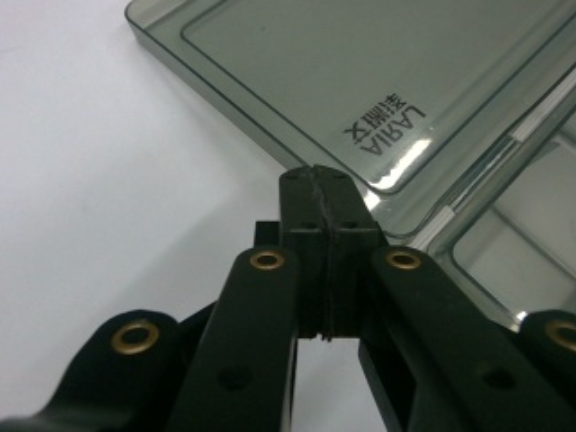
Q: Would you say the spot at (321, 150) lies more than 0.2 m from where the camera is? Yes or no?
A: No.
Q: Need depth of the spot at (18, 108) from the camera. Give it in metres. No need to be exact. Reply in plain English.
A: The depth at the spot at (18, 108) is 0.14 m.
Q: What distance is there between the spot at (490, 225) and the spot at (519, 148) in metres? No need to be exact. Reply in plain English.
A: Measured point to point, the spot at (490, 225) and the spot at (519, 148) are 0.05 m apart.
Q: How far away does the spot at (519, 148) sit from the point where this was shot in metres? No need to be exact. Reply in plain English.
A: By my estimate, the spot at (519, 148) is 0.10 m from the camera.
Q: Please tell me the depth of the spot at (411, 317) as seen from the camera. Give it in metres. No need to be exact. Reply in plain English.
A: From where the picture was taken, the spot at (411, 317) is about 0.06 m away.
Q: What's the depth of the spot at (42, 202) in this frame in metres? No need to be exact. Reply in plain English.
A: The distance between the lens and the spot at (42, 202) is 0.13 m.
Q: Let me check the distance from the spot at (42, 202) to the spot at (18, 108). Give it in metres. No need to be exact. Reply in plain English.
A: Going straight from the spot at (42, 202) to the spot at (18, 108) covers 0.04 m.
